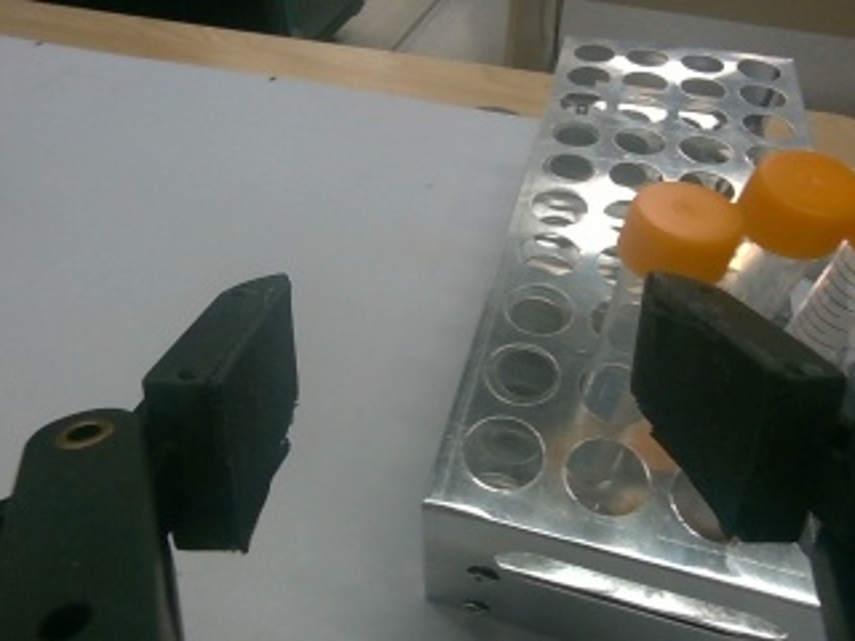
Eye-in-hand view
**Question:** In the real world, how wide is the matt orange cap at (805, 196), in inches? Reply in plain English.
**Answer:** The estimated width of the matt orange cap at (805, 196) is 0.8 inches.

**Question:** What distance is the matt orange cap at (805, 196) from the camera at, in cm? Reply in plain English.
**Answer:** The matt orange cap at (805, 196) has a depth from the camera of 10.8 centimeters.

